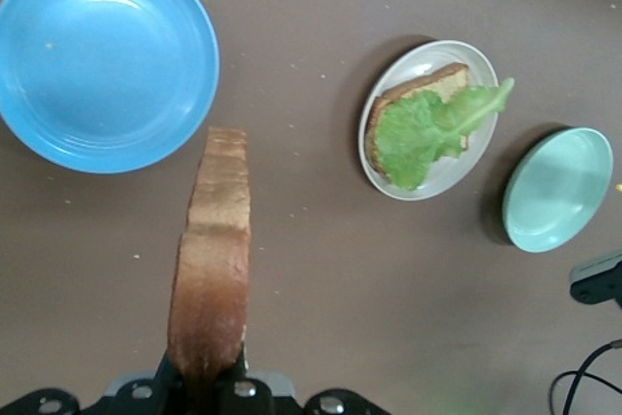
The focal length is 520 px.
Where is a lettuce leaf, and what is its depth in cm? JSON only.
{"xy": [424, 127], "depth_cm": 57.7}
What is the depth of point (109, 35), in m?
0.458
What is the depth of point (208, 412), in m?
0.122
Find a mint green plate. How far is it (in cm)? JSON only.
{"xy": [558, 188], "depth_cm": 76.0}
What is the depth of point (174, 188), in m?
0.544
